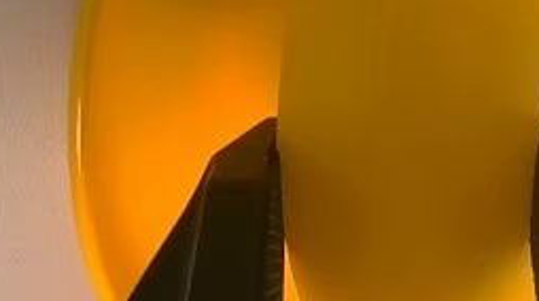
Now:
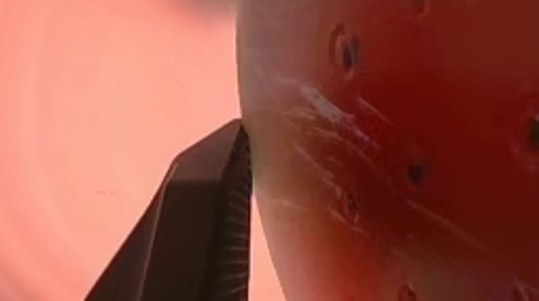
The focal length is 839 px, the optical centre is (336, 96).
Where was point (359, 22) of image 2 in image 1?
moved
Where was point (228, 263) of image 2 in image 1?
on the gripper
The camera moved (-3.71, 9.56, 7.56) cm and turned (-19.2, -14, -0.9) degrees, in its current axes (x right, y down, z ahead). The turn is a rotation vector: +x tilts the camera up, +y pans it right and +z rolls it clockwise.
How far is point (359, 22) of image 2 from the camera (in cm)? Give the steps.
Match in image 1: it moved, so can't triangulate
Depth ≈ 9.5 cm
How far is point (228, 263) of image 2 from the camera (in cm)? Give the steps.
Match in image 1: it moves with the camera, so can't triangulate
Depth ≈ 9.5 cm
